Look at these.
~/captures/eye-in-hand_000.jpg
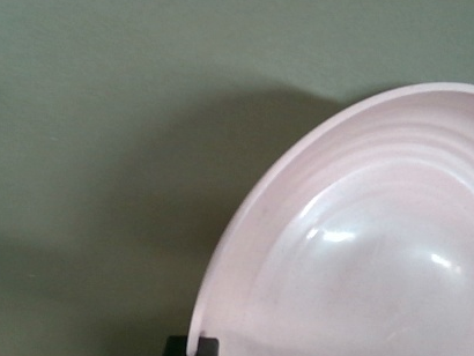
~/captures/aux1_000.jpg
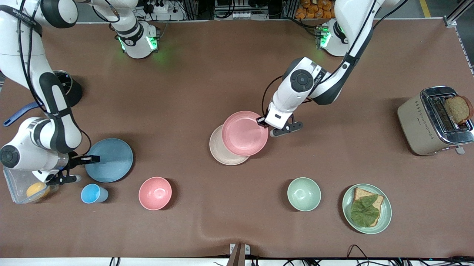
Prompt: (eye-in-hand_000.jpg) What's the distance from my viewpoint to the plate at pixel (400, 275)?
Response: Roughly 19 cm from the viewpoint.

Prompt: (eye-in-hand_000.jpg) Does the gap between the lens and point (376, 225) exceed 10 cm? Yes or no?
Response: yes

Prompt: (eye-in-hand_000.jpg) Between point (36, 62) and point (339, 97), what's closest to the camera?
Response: Pretty sure it's point (36, 62).

